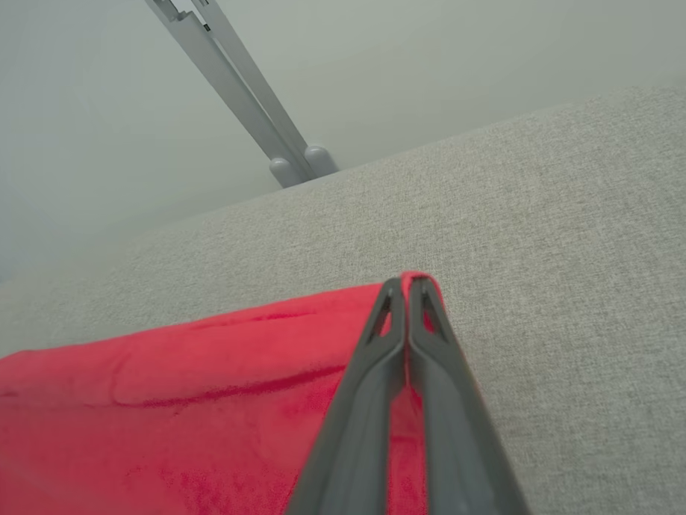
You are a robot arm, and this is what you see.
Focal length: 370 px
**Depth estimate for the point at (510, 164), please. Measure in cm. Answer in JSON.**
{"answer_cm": 24}

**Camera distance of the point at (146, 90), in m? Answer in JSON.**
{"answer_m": 0.58}

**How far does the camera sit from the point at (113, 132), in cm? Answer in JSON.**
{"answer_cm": 65}

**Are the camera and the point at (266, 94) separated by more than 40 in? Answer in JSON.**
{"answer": false}

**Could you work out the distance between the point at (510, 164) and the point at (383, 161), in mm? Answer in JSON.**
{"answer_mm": 112}

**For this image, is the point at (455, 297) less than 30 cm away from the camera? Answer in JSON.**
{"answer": true}

